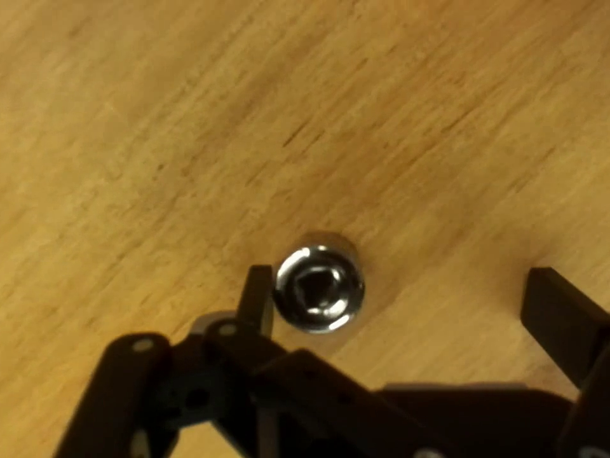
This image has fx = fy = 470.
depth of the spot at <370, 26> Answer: Looks like 15.1 centimeters.
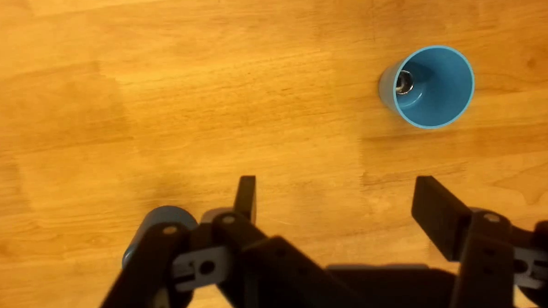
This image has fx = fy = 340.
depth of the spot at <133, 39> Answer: Looks like 39.2 centimeters.
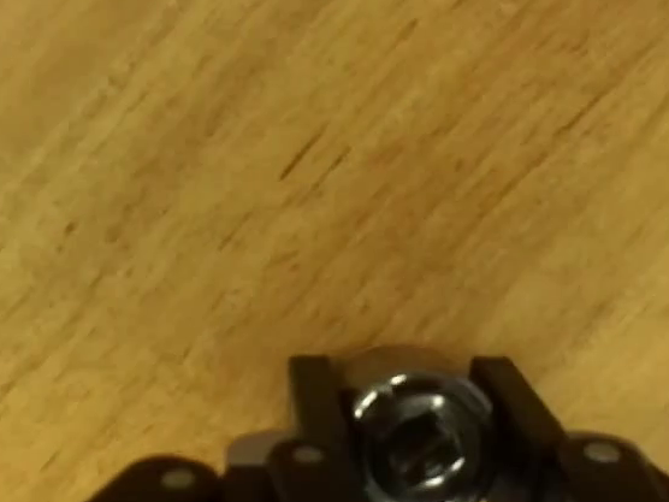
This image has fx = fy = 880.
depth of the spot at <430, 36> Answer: Looks like 17.4 centimeters.
